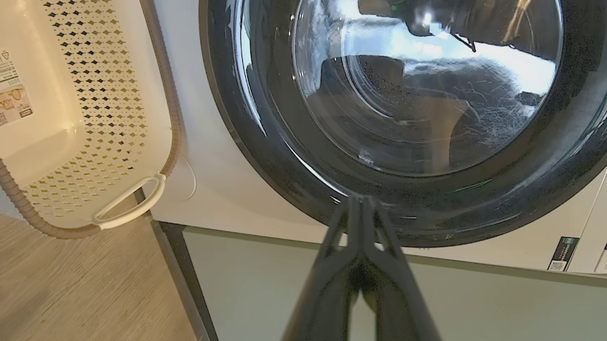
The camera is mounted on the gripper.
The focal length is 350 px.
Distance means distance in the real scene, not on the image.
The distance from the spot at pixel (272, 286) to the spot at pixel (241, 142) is 12 in.
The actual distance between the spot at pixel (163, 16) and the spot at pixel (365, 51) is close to 10 in.
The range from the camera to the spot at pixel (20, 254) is 19 in.
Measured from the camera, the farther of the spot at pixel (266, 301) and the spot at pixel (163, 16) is the spot at pixel (266, 301).
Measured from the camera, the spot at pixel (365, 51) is 16 in away.
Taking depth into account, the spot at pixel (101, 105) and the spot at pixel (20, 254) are 8 in apart.
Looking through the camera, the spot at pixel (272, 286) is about 26 in away.
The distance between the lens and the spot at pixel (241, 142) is 18 in.
